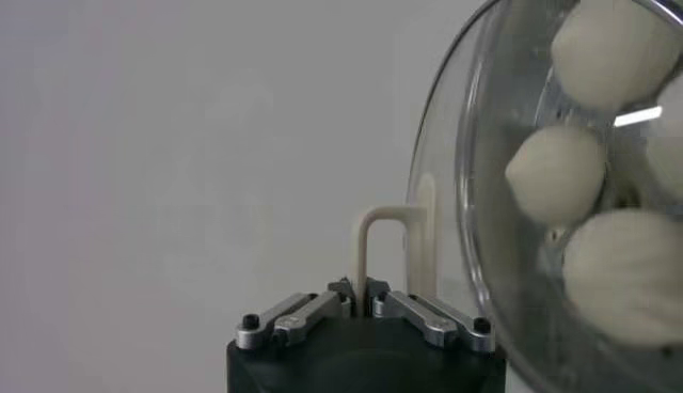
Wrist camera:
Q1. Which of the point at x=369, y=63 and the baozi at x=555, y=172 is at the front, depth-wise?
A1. It's the baozi at x=555, y=172.

